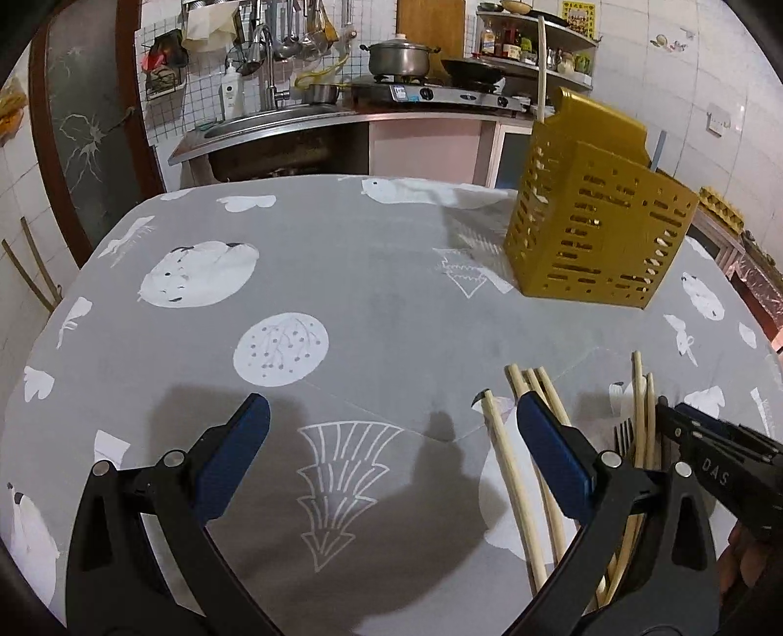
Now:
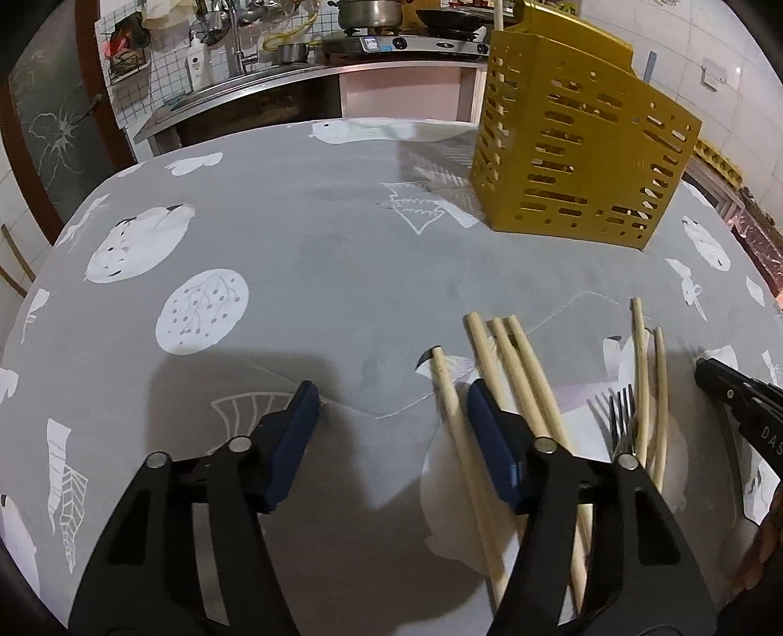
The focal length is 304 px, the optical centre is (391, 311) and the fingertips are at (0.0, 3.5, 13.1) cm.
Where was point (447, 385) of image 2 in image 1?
[497, 418]
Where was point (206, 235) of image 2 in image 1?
[274, 278]
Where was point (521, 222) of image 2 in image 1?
[547, 289]
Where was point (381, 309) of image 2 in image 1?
[442, 359]
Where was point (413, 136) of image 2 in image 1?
[455, 202]
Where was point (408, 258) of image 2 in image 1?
[461, 318]
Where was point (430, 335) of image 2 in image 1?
[480, 380]
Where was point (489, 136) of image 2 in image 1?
[524, 212]
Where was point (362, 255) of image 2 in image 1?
[424, 313]
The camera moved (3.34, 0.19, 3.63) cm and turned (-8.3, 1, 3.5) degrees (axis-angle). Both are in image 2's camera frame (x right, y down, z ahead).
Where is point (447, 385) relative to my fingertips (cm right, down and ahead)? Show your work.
Match in image 1: (497, 418)
Lens distortion: too large to triangulate
Depth by eye ≈ 12.2 cm
Right of the camera = (x − centre x) × depth / focal length = (447 − 391) × 12.2 / 304 = 2.2 cm
Down from the camera = (y − centre y) × depth / focal length = (385 − 311) × 12.2 / 304 = 3.0 cm
From the fingertips = (right, down, depth) − fingertips = (2.2, 3.0, 12.2) − (0.0, 3.5, 13.1) = (2.2, -0.5, -0.9) cm
If I closed now, would that point be between the fingertips? maybe
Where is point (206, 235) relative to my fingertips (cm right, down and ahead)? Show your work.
Match in image 1: (274, 278)
Lens distortion: too large to triangulate
Depth by eye ≈ 17.9 cm
Right of the camera ≈ -13.0 cm
Down from the camera ≈ -5.4 cm
From the fingertips = (right, down, depth) − fingertips = (-13.0, -5.4, 17.9) − (0.0, 3.5, 13.1) = (-13.0, -8.9, 4.8) cm
If I closed now, would that point be between the fingertips? no
